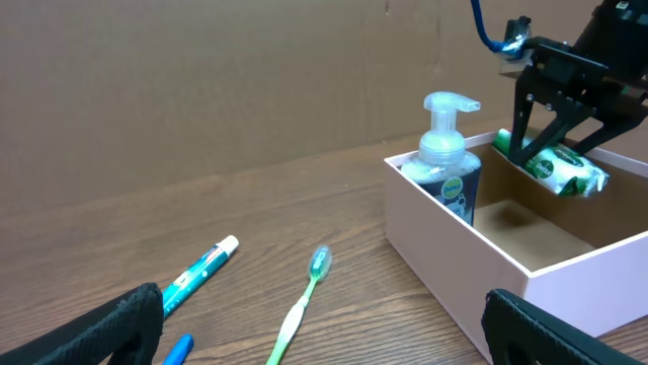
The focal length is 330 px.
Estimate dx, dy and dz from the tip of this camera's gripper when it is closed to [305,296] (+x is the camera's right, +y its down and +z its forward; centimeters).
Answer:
(-1.9, 7.5, 22.1)

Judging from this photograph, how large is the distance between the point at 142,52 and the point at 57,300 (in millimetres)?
349

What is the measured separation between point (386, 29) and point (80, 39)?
1.519 feet

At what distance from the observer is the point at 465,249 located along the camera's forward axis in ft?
0.772

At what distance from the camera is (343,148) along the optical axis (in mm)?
637

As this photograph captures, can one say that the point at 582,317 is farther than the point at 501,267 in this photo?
Yes

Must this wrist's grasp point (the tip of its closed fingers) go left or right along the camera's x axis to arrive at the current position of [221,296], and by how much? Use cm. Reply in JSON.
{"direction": "left", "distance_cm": 10.6}

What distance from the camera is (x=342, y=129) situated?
2.030 feet

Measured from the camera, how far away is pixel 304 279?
34.5cm

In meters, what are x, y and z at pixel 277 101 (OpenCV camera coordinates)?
(-0.082, -0.141, 0.568)

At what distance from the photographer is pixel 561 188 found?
0.284 meters

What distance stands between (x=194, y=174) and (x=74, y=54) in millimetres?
245

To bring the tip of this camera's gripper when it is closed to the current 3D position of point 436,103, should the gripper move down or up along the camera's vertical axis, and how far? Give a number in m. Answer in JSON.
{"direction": "up", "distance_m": 0.104}

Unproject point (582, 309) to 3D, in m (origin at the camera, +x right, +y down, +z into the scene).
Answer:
(0.173, 0.085, 0.218)

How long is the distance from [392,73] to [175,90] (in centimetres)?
37.0

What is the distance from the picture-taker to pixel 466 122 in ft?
2.216

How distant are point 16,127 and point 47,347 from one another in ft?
2.002

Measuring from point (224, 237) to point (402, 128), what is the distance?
0.401 m

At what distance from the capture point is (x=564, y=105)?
265 millimetres

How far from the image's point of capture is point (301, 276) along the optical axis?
349mm

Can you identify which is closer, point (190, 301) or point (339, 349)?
point (339, 349)

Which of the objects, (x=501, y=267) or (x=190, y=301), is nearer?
(x=501, y=267)

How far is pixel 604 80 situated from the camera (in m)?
0.249

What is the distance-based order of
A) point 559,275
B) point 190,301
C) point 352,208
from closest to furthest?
1. point 559,275
2. point 190,301
3. point 352,208

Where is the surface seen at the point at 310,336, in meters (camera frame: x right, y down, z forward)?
(-0.013, 0.132, 0.284)

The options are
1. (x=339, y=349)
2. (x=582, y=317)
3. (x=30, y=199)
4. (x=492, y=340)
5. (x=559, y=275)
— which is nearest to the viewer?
(x=492, y=340)

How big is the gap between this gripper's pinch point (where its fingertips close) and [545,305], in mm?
176
